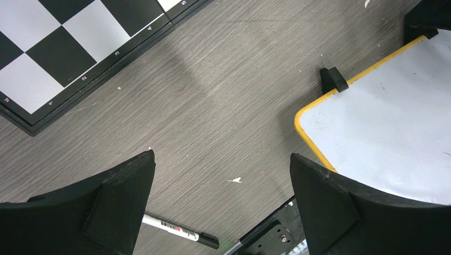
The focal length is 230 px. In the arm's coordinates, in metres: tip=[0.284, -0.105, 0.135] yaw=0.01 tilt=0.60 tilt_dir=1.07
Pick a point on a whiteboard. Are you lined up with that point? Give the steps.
Whiteboard: at (376, 127)
Going straight down, the gripper lands at: (188, 109)
Offset right in the image ≈ 0.207 m
Offset up in the image ≈ -0.022 m
Image right, in the arm's axes = (cos(yaw), sin(yaw)) = (cos(0.01), sin(0.01)) = (1.000, 0.010)
Image up, in the arm's axes = (-sin(yaw), cos(yaw)) = (-0.010, 1.000)
Move = offset right · image right + offset up · image up = 0.207 · (1.000, 0.010) + (-0.022) · (-0.010, 1.000) = (0.207, -0.020) m
New position = tip + move = (0.284, -0.105) + (0.207, -0.020) = (0.491, -0.125) m
Length of the move = √(0.207² + (-0.020)²) = 0.208 m
Lined up (within 0.02 m)? 0.208 ≥ 0.02, so no
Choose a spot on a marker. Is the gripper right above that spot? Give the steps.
Marker: at (202, 238)
Going straight down, the gripper lands at: (188, 109)
Offset right in the image ≈ 0.010 m
Offset up in the image ≈ -0.193 m
Image right, in the arm's axes = (cos(yaw), sin(yaw)) = (cos(0.01), sin(0.01)) = (1.000, 0.010)
Image up, in the arm's axes = (-sin(yaw), cos(yaw)) = (-0.010, 1.000)
Move = offset right · image right + offset up · image up = 0.010 · (1.000, 0.010) + (-0.193) · (-0.010, 1.000) = (0.012, -0.193) m
New position = tip + move = (0.284, -0.105) + (0.012, -0.193) = (0.296, -0.298) m
Length of the move = √(0.012² + (-0.193)²) = 0.193 m
Lined up (within 0.02 m)? 0.193 ≥ 0.02, so no
